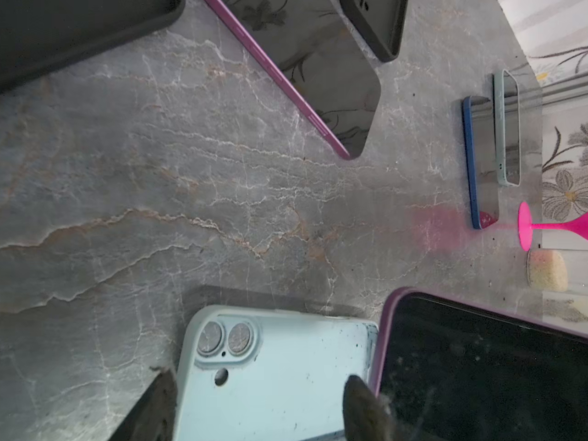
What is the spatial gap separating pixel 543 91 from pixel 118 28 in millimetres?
898

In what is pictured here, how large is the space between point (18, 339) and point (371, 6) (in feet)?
0.956

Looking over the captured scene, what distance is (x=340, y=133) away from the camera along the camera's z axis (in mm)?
208

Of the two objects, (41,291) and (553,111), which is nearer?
(41,291)

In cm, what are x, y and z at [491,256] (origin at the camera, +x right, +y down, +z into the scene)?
(25.1, 4.2, 42.9)

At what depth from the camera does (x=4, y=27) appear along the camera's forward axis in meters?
0.090

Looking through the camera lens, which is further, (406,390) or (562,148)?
(562,148)

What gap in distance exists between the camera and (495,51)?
0.472 m

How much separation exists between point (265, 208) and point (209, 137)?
0.157 feet

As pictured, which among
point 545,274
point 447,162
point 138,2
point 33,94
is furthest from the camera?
point 545,274

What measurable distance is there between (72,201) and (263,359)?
118 mm

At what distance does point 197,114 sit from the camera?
0.472 feet

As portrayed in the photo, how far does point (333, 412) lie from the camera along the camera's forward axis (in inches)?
8.13

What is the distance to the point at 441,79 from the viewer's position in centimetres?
34.0

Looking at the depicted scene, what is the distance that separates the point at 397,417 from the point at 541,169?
68.3 centimetres

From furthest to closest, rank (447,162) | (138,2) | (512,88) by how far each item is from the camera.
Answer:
1. (512,88)
2. (447,162)
3. (138,2)

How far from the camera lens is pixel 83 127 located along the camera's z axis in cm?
11.0

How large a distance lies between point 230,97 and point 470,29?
39.2cm

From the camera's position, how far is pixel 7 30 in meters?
0.091

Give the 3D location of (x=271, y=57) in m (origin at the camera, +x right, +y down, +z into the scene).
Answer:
(-0.013, -0.084, 0.166)

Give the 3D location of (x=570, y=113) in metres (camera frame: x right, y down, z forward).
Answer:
(0.583, -0.214, 0.720)

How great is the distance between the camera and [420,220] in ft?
0.978
